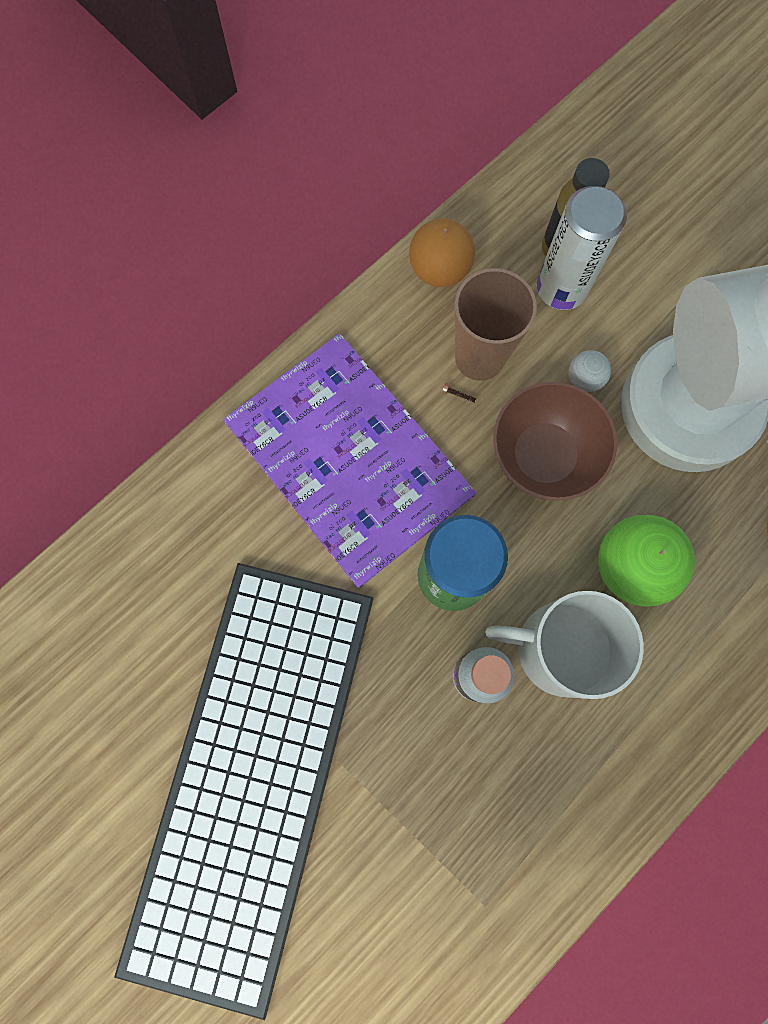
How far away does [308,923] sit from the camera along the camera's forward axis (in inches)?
26.05

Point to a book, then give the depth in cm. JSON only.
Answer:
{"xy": [349, 459], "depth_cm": 74.1}

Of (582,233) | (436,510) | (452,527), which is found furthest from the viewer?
(436,510)

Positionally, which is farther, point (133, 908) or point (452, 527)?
point (133, 908)

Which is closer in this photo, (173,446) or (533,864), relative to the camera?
(533,864)

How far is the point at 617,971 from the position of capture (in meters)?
1.423

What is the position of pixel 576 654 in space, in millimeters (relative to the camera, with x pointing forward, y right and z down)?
(707, 176, 130)

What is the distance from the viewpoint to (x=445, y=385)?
2.483 ft

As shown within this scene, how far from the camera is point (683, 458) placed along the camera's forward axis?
718mm

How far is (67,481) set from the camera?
1620 mm

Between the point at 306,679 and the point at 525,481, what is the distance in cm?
27.4

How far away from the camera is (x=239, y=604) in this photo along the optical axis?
2.309ft

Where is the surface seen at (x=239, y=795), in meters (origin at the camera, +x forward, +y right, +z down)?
(0.668, -0.125, 0.245)

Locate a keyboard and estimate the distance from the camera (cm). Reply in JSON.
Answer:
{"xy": [246, 793], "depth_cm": 67.1}

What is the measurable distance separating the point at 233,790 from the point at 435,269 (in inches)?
20.19

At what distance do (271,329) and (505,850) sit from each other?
128.6 cm

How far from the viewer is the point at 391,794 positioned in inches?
26.91

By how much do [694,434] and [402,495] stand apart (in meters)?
0.278

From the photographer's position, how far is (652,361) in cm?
73.6
